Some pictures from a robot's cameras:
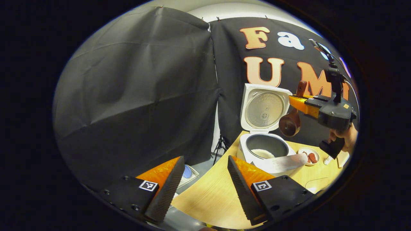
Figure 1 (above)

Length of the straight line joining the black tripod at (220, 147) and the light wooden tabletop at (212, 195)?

0.990 m

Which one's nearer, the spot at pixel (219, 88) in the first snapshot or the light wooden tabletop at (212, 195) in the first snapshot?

the light wooden tabletop at (212, 195) in the first snapshot

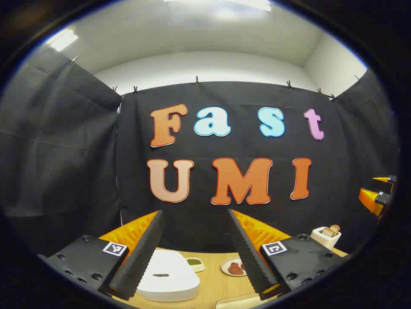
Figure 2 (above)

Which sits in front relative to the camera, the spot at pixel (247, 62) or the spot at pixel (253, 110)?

the spot at pixel (253, 110)

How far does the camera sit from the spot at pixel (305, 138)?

0.698 m

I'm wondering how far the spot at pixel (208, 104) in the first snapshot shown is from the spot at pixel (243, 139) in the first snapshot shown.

0.570 m

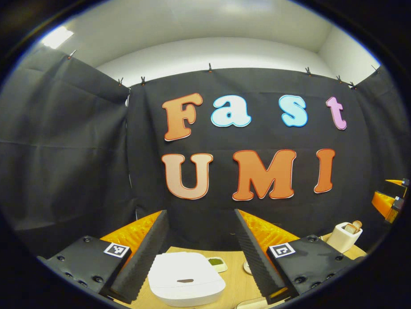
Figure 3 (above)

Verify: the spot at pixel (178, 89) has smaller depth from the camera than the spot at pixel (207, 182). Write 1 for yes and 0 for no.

0

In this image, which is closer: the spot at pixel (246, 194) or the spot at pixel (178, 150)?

the spot at pixel (246, 194)

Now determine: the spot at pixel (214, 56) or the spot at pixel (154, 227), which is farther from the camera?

the spot at pixel (214, 56)

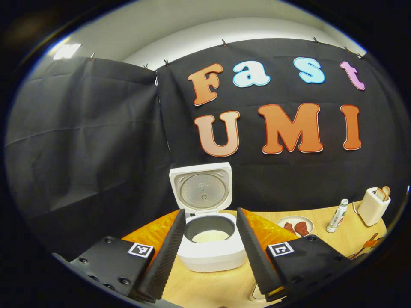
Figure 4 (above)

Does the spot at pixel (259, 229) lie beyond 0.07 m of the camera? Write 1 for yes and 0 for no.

1

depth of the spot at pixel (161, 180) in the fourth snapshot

0.990 m

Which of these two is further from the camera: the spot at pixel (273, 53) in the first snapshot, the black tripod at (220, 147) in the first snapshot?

the black tripod at (220, 147) in the first snapshot

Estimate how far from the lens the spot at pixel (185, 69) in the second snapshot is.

1.110 m

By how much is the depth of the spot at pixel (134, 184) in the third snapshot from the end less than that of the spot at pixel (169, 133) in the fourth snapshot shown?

0.315 m

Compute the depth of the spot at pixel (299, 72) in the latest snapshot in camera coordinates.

0.511 m

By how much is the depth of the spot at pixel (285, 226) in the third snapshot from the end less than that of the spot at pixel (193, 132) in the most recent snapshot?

0.402 m

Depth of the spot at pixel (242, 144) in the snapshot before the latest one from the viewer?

0.762 m

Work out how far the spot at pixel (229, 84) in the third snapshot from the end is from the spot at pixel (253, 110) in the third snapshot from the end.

0.277 m

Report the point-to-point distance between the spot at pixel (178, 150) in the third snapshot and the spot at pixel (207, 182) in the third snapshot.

0.292 m

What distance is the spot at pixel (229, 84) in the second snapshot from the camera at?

0.832 m

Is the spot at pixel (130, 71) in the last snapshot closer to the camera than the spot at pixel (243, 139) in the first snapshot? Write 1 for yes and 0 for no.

0

